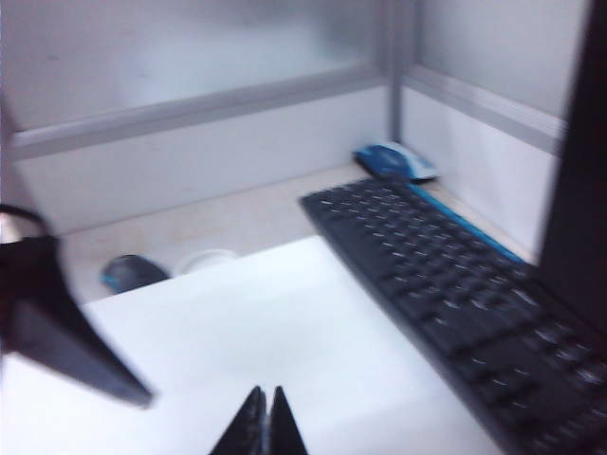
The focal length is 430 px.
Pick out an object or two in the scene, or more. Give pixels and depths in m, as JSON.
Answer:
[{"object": "mouse", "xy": [133, 273], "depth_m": 0.523}]

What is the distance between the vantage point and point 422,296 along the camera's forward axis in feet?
1.216

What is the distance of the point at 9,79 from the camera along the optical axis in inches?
21.83

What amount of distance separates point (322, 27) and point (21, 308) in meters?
0.606

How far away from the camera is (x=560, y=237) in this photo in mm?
246

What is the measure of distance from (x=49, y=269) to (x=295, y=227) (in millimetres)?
443

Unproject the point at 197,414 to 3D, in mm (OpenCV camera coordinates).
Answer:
(-83, 142, 325)

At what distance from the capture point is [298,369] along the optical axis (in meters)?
0.350

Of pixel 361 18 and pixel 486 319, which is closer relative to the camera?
pixel 486 319

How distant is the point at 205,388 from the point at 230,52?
0.482m

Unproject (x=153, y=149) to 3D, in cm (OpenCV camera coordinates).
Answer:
(-23.3, -11.5, 64.6)

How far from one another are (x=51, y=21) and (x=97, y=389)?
53.1cm

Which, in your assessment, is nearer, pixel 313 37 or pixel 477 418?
pixel 477 418

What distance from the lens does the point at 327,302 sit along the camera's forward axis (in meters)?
0.410

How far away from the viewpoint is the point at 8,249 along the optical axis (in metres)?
0.194

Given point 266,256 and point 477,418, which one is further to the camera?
point 266,256

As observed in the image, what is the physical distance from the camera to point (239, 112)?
66.4 centimetres

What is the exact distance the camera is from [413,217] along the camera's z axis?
0.477 metres
